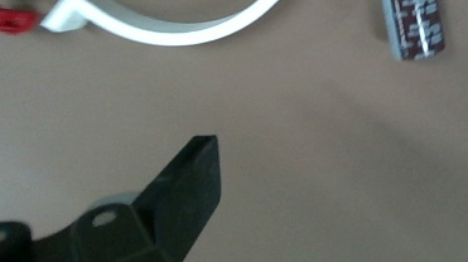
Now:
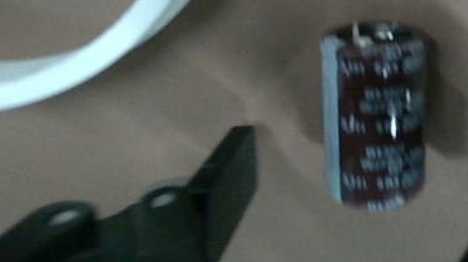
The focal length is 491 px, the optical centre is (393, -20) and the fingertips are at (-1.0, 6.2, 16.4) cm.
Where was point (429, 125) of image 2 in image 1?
[445, 18]
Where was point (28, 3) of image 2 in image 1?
out of view
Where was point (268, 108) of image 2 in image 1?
[354, 25]
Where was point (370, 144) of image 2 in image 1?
[411, 23]
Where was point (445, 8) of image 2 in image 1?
out of view
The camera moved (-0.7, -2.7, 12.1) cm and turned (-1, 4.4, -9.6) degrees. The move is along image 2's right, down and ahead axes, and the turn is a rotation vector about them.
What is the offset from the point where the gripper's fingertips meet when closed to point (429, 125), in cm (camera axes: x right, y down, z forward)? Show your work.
Same point in image 1: (445, 18)
Lens distortion: small
Corrected for the turn = (445, 18) rotated by (1, -4.4, 9.6) degrees = (401, 14)
Disparity in y = 14 − 125 = -111 px
Pixels from centre = 14 − (-20) = 34 px
Depth = (focal length × move down − pixels from centre × move ahead) ÷ disparity = (491 × (-2.7) − 34 × 12.1) ÷ (-111) = (-1325.7 − 411.4) ÷ (-111) = -1737.1 ÷ (-111) = 15.6 cm
Right of the camera = (x − centre x) × depth ÷ focal length = (429 − 393) × 15.6 ÷ 491 = 1.1 cm
Down from the camera = (y − centre y) × depth ÷ focal length = (125 − (-20)) × 15.6 ÷ 491 = 4.6 cm
Offset = (right, down, depth) − fingertips = (1.1, 4.6, 15.6) − (-1.0, 6.2, 16.4) = (2.1, -1.6, -0.8) cm
Is that point where the fingertips would close? maybe
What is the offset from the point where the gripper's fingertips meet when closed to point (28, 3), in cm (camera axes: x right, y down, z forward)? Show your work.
Same point in image 1: out of view, so can't triangulate
Depth ≈ 15.1 cm
Right of the camera ≈ -11.4 cm
Down from the camera ≈ 0.7 cm
Offset = (right, down, depth) − fingertips = (-11.4, 0.7, 15.1) − (-1.0, 6.2, 16.4) = (-10.4, -5.5, -1.3) cm
Is that point where the fingertips would close? no
